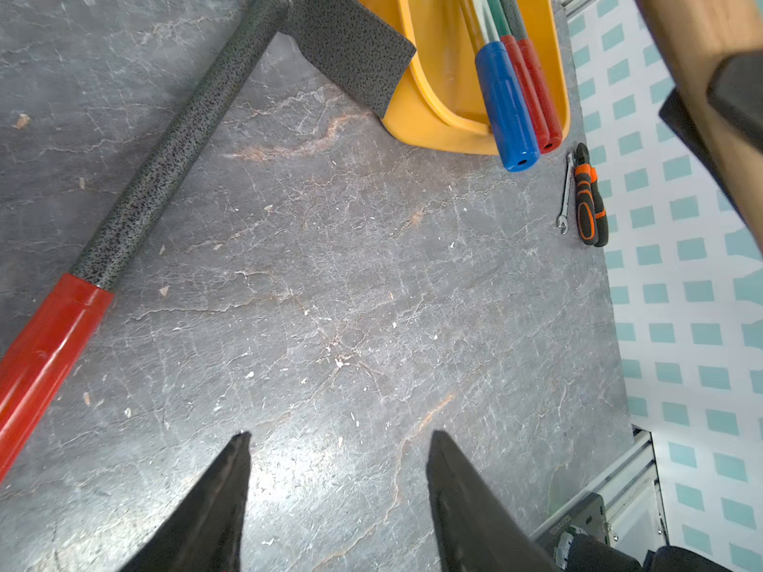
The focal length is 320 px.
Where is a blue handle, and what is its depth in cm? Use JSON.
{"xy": [509, 117], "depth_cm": 26.0}
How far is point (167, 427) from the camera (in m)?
0.20
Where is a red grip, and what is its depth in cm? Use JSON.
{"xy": [61, 327], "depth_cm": 15.7}
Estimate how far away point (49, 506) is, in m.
0.17
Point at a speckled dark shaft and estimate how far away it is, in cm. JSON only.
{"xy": [122, 232], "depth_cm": 17.4}
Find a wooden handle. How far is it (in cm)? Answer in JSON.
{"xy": [706, 26], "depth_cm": 12.9}
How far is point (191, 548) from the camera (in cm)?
6.1
